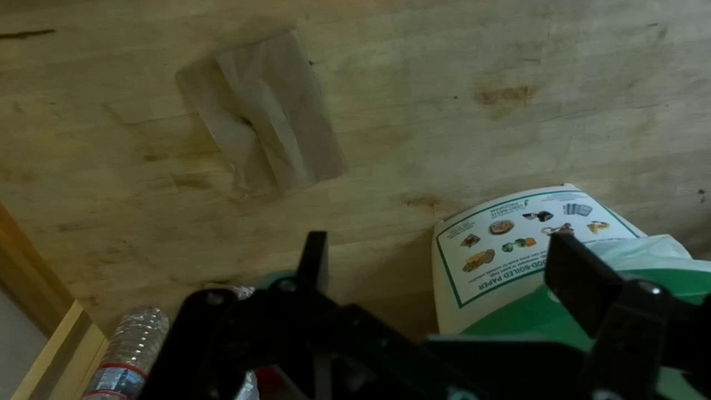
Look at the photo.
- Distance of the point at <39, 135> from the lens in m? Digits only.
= 0.429
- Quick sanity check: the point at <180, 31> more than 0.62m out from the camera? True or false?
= False.
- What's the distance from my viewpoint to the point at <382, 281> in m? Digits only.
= 0.590
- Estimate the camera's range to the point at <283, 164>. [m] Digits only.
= 0.463
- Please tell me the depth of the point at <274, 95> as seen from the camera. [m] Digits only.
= 0.421
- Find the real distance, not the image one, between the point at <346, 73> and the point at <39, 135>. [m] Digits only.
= 0.329
